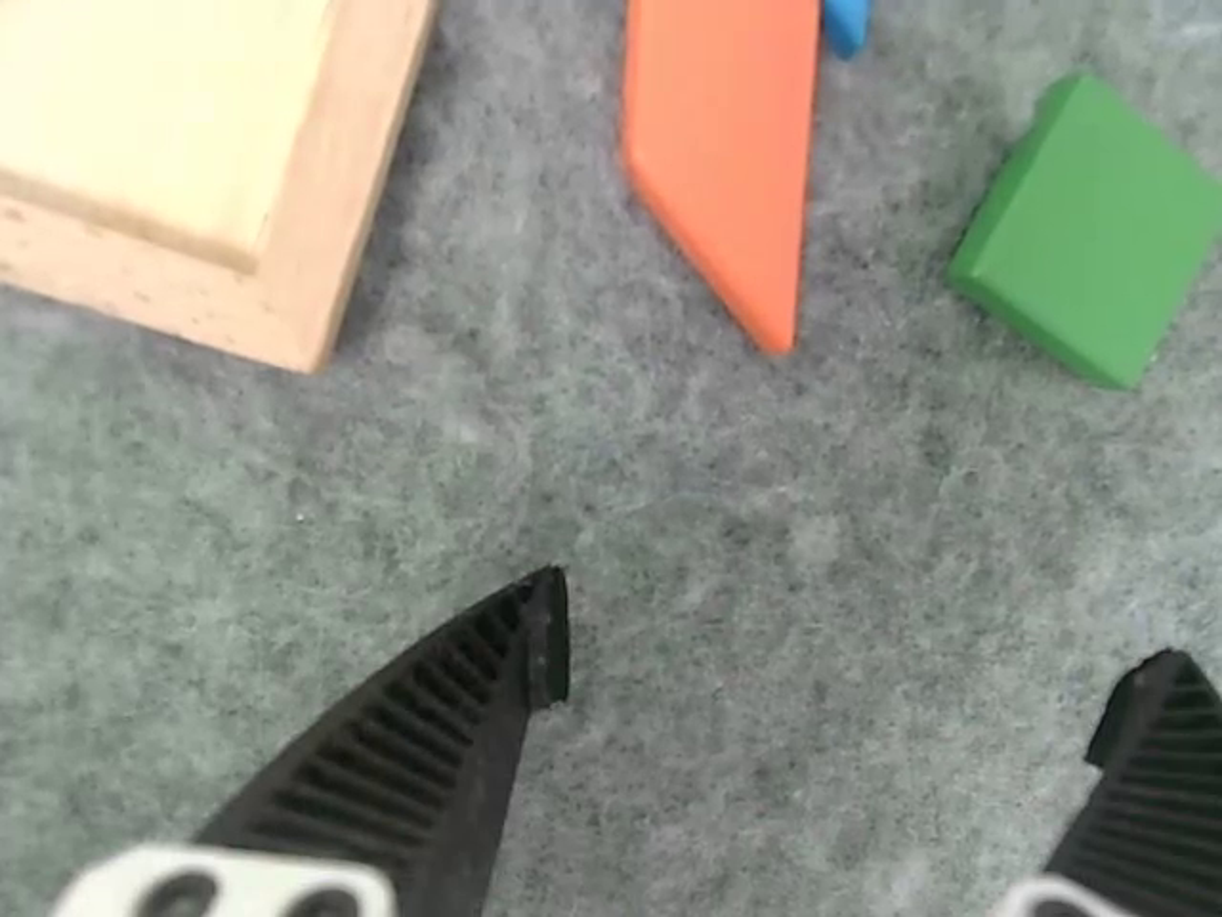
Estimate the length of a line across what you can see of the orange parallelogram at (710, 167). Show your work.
True span ≈ 2.6 cm
Endpoints: (624, 160), (809, 177)
Span in the image = √((809 − 624)² + (177 − 160)²) = 186 px
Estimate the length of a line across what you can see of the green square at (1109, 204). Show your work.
True span ≈ 3.6 cm
Endpoints: (1032, 338), (1154, 129)
Span in the image = √((1154 − 1032)² + (338 − 129)²) = 242 px
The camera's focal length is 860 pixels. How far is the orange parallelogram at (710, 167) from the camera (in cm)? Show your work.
Depth = focal length × true span ÷ span in the image = 860 × 2.6 ÷ 186 = 12.0 cm
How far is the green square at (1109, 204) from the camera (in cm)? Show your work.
Depth = focal length × true span ÷ span in the image = 860 × 3.6 ÷ 242 = 12.8 cm
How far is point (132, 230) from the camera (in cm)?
10.8
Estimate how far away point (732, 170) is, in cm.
11.8
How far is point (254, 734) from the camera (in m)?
0.121
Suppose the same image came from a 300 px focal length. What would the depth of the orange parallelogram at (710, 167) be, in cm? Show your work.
Depth = focal length × true span ÷ span in the image = 300 × 2.6 ÷ 186 = 4.2 cm
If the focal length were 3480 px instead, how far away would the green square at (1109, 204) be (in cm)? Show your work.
Depth = focal length × true span ÷ span in the image = 3480 × 3.6 ÷ 242 = 51.8 cm
